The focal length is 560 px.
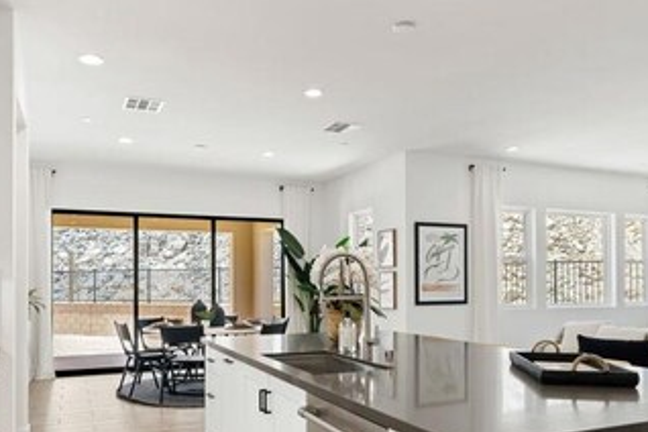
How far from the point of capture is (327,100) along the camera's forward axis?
5.39 metres

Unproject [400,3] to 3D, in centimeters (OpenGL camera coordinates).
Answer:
(45, 124, -359)

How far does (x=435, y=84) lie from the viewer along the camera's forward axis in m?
5.02

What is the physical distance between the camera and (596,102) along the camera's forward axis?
5563 mm

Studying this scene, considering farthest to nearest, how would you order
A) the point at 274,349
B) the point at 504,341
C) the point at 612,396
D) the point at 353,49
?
the point at 504,341 → the point at 353,49 → the point at 274,349 → the point at 612,396

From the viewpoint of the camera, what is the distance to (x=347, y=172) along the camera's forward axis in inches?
346

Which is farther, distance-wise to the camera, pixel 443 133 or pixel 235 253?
pixel 235 253

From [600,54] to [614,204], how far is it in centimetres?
542

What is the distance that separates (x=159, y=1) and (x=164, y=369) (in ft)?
13.8

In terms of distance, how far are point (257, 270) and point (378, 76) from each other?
5.15 m

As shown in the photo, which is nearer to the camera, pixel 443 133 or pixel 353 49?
pixel 353 49

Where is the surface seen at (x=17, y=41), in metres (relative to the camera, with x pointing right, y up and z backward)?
(-2.09, 1.16, -3.93)

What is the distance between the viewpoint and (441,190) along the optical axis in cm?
768

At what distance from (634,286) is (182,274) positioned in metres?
7.24

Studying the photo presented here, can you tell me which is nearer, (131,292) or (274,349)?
(274,349)

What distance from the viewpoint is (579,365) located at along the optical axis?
1.98 meters

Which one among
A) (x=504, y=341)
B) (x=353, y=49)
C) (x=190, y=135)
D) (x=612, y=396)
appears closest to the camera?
(x=612, y=396)

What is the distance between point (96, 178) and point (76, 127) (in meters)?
2.03

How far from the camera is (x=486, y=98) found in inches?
213

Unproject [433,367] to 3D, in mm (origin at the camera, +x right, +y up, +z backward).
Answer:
(447, -635, -2287)

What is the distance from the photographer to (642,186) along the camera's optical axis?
9384 millimetres

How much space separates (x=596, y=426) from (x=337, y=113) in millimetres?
4706

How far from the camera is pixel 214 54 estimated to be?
427 cm
